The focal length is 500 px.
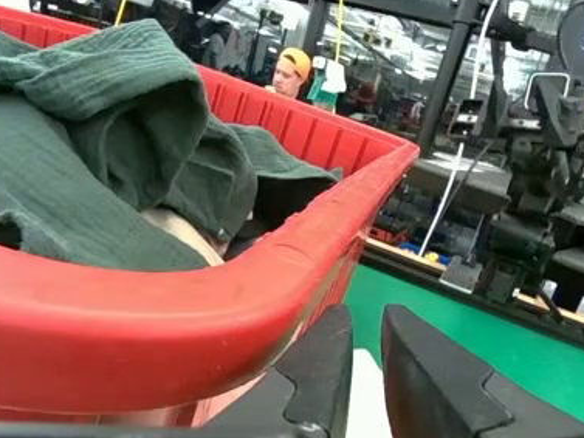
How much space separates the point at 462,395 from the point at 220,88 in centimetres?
59.6

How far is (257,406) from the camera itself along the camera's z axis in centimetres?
6.2

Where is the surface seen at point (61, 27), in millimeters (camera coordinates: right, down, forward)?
(-260, -216, 578)

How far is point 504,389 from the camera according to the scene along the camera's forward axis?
66mm

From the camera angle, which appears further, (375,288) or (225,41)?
(225,41)

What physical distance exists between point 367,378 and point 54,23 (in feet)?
1.682

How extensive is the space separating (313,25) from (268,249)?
2.281 m

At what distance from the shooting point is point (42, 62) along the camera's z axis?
0.828 ft

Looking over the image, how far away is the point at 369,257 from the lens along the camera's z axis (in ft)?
2.584

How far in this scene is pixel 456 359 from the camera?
0.247ft

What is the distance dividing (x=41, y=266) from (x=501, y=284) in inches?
28.68

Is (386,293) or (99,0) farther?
(99,0)

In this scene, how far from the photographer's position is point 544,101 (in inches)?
19.46

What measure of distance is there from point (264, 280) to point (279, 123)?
0.509 metres

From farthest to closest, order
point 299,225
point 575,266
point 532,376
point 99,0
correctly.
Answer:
1. point 99,0
2. point 575,266
3. point 532,376
4. point 299,225

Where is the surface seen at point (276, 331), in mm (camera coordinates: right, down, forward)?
(-3, 23, 100)

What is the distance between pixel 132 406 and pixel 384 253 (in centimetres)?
75.9

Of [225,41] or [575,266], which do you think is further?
[225,41]

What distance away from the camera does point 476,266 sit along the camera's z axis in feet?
2.819

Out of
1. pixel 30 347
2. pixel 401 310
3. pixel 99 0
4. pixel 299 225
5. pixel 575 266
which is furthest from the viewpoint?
pixel 99 0

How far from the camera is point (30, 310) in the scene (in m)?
0.076

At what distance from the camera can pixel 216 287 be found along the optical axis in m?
0.101

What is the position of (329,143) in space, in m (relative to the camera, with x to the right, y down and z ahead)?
(0.043, -0.087, 0.585)
